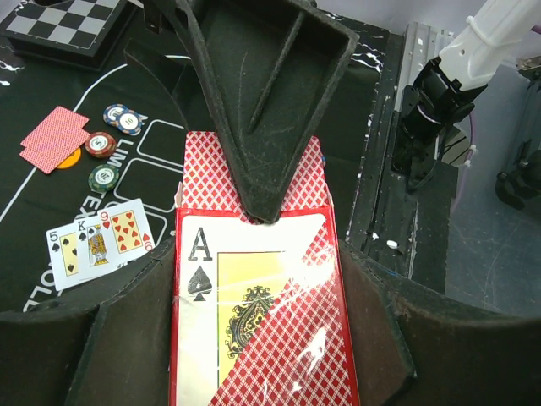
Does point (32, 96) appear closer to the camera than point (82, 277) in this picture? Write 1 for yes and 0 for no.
0

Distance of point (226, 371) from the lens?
roughly 7.5 cm

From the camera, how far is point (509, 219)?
roughly 54.0 cm

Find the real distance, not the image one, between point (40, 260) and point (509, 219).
roughly 71.3 cm

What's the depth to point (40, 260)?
roughly 43.9 cm

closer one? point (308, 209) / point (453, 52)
point (308, 209)

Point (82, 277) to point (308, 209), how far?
roughly 40.5 cm

